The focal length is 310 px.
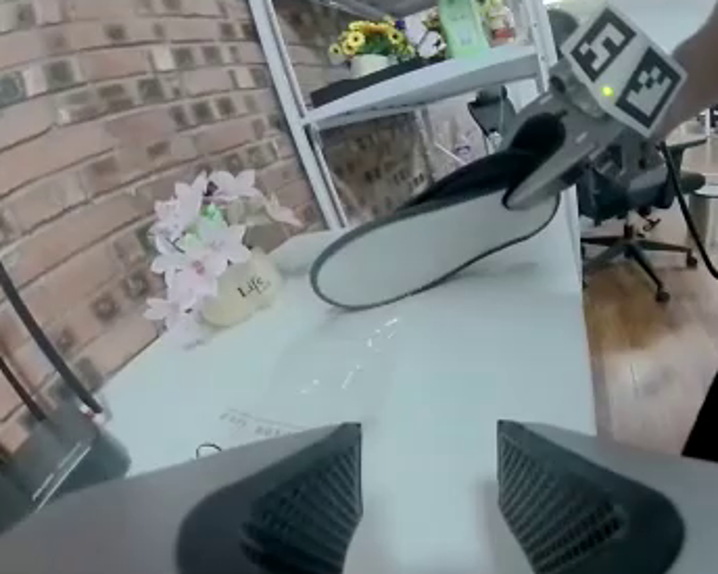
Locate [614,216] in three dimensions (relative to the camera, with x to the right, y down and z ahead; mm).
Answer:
(1046, -290, 1003)

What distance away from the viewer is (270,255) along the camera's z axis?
2.251 feet

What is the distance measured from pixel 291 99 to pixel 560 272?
71.0 centimetres

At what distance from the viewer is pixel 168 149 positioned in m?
0.525

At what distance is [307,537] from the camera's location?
0.085 metres

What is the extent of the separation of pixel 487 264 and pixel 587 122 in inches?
7.50

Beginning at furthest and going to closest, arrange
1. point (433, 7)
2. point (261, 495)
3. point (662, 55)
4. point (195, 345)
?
1. point (433, 7)
2. point (195, 345)
3. point (662, 55)
4. point (261, 495)

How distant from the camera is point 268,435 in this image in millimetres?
245

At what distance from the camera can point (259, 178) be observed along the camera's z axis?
2.291ft

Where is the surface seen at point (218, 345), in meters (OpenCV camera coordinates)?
(-0.186, 0.077, 0.410)

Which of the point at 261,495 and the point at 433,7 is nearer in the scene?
the point at 261,495

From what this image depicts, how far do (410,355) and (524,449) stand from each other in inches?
6.81

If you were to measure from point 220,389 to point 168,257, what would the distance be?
17.9cm

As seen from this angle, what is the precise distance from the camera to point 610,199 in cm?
95.5

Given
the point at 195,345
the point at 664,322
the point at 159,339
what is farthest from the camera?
the point at 664,322

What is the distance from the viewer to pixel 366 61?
0.681 meters

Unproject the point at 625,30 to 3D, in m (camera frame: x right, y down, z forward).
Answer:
(0.178, -0.184, 0.128)

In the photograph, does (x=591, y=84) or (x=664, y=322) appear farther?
(x=664, y=322)

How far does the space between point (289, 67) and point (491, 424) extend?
830 mm

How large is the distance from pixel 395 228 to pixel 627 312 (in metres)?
1.320

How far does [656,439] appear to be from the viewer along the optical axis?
0.601 meters

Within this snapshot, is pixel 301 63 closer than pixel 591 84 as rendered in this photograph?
No

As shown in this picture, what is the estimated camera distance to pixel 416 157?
4.534ft
